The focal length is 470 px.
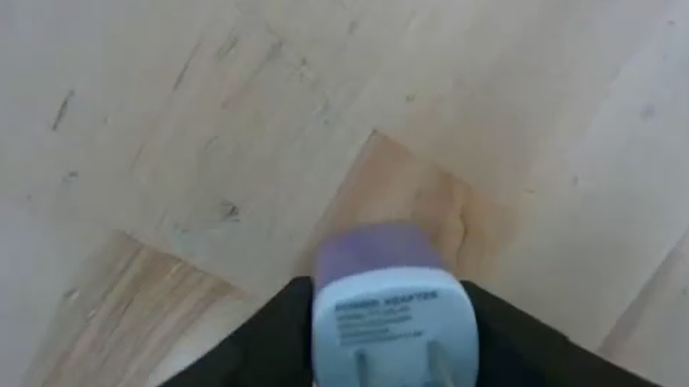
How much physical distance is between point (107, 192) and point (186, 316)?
0.034 metres

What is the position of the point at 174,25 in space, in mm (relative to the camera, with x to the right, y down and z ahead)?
(-35, -35, 99)

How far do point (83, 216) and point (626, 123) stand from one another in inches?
5.09

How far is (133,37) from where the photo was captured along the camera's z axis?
0.324 feet

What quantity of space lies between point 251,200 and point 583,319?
0.304 ft

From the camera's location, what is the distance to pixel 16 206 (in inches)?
4.05

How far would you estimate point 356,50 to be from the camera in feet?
0.339

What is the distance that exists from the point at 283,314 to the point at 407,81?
0.058 metres

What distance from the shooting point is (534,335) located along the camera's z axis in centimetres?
7.5

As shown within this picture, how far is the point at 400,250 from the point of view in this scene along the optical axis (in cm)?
9.3

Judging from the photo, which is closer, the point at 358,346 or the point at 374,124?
the point at 358,346

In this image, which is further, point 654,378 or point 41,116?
point 654,378

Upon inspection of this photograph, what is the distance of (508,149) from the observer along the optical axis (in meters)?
0.113

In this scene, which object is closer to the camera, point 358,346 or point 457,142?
point 358,346

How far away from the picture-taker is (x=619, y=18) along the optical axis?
0.360 feet

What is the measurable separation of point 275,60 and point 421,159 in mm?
39

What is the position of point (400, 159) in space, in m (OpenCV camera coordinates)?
(0.013, -0.008, 0.110)

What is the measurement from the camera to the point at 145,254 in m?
0.108

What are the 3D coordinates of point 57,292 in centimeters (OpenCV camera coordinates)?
(-6.7, 2.3, 10.8)

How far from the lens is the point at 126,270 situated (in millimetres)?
108

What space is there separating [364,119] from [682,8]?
7.9cm
